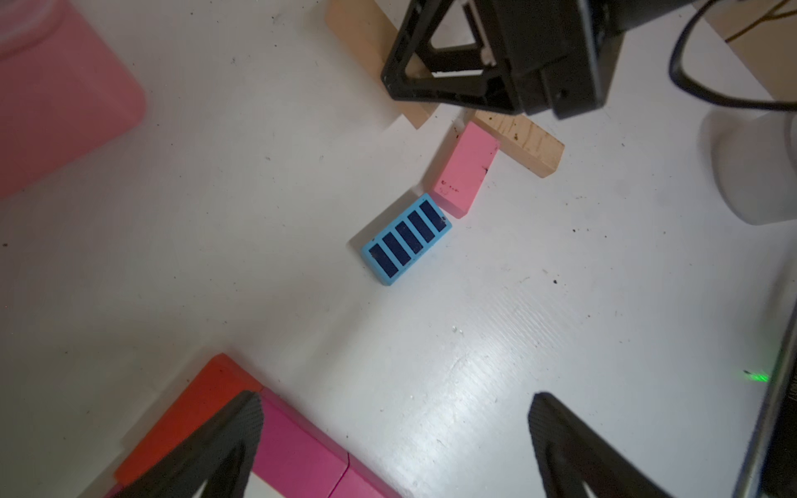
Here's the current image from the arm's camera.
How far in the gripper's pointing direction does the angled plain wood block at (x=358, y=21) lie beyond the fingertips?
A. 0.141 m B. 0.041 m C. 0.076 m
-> A
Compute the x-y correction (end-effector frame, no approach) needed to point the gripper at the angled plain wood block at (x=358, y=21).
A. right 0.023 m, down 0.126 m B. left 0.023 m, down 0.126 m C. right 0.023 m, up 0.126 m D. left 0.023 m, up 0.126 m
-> D
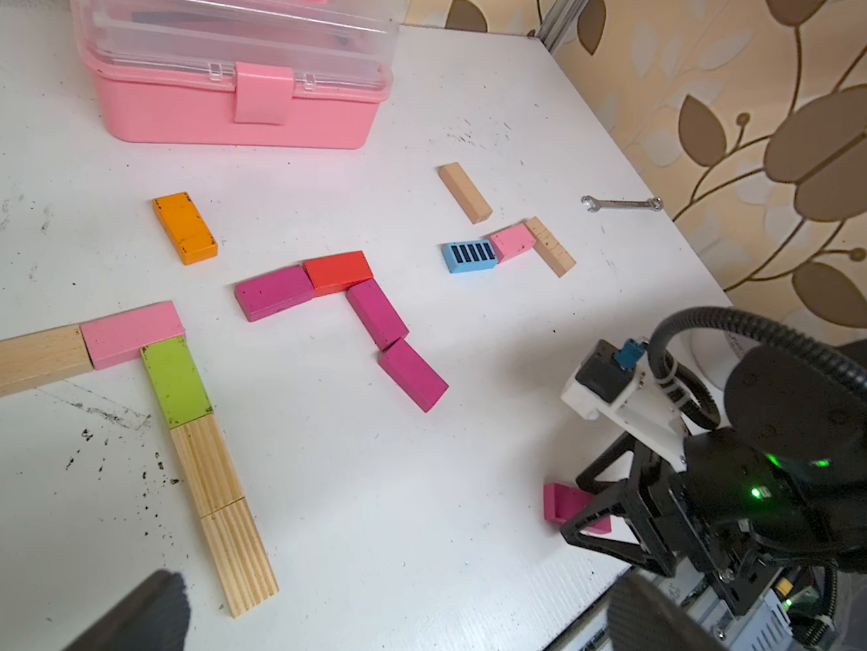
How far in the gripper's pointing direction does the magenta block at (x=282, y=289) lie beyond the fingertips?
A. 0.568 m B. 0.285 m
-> B
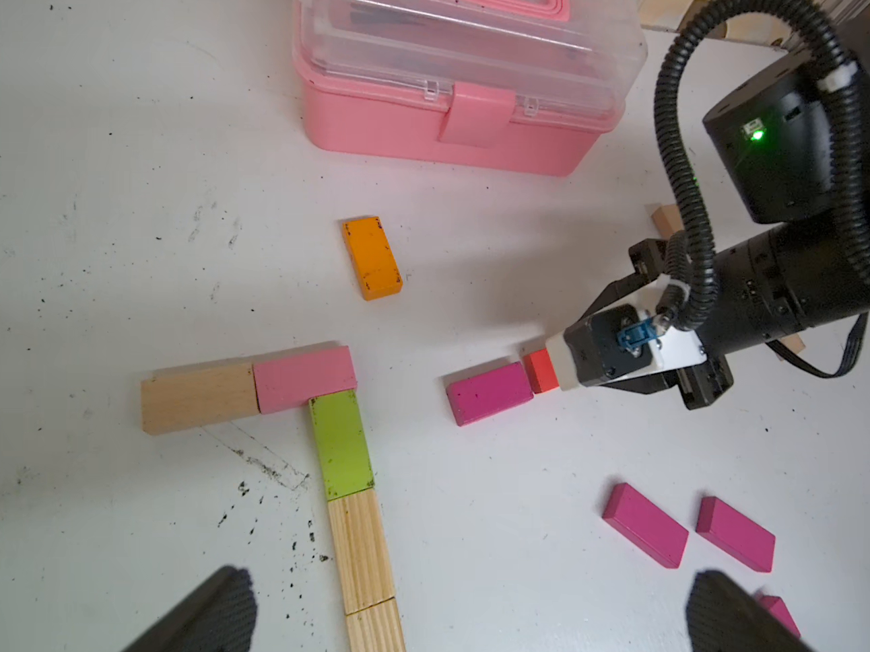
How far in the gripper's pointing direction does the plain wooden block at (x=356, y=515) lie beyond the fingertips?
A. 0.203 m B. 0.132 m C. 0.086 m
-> B
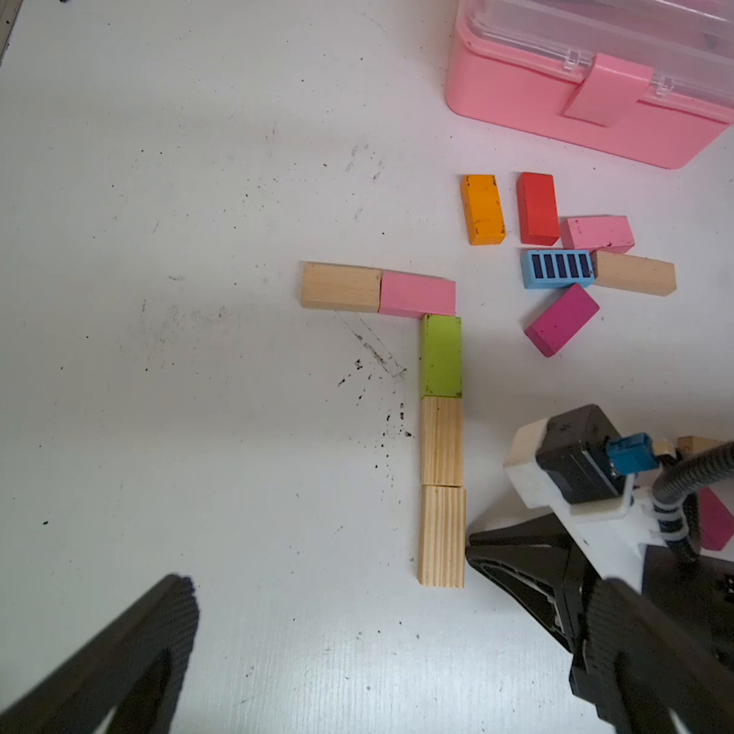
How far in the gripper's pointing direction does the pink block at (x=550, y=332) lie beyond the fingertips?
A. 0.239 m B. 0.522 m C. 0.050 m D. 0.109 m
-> A
